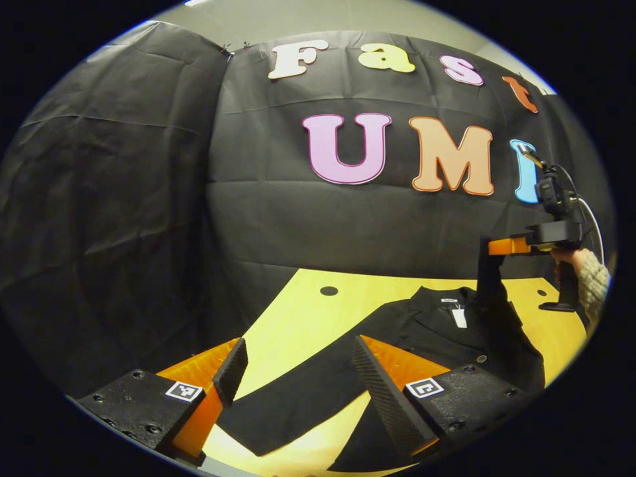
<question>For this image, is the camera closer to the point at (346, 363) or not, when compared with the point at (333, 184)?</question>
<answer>Yes.</answer>
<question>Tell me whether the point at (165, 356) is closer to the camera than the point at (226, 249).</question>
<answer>Yes.</answer>
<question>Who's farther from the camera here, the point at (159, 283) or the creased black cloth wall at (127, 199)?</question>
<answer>The point at (159, 283).</answer>
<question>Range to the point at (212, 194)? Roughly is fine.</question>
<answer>About 79 cm.</answer>
